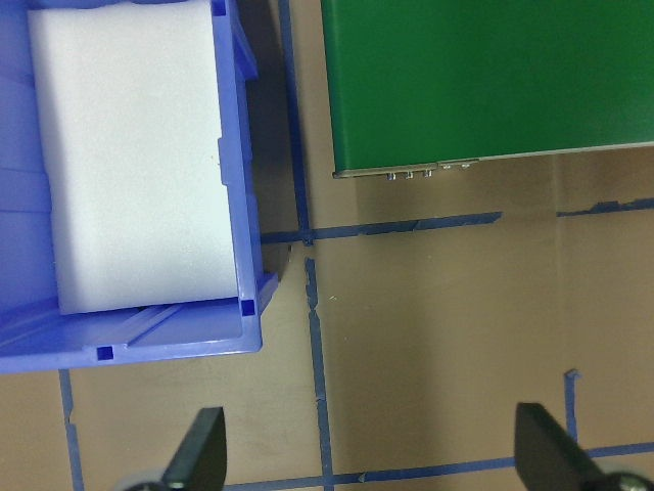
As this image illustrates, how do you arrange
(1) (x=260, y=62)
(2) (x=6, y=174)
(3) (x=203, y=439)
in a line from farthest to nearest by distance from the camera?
(1) (x=260, y=62) > (2) (x=6, y=174) > (3) (x=203, y=439)

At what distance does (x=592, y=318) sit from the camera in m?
0.442

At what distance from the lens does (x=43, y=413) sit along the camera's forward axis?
1.469 ft

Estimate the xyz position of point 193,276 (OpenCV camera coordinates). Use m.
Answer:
(-0.117, 0.026, 0.404)

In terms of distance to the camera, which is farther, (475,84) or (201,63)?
(201,63)

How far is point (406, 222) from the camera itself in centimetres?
43.6

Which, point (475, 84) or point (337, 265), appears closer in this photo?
point (475, 84)

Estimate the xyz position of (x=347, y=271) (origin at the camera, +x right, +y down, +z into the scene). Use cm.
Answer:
(1.6, 2.4, 43.9)

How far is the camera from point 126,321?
378 mm

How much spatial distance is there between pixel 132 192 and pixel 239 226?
0.488ft

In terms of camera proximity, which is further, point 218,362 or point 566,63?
point 218,362

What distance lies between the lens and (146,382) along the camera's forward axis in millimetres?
446

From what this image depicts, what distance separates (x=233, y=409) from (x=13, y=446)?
0.215 meters

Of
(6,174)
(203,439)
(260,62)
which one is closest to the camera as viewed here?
(203,439)

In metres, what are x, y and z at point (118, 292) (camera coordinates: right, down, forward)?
(-0.182, 0.039, 0.403)

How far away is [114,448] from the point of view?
0.451m

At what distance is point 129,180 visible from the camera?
0.399 m

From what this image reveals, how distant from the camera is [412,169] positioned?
0.364 m

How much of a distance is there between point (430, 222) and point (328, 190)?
3.88 inches

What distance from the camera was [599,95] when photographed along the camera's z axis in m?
0.359

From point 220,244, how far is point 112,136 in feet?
0.418

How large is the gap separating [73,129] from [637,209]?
0.504 metres

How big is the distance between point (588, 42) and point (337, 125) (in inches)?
7.82
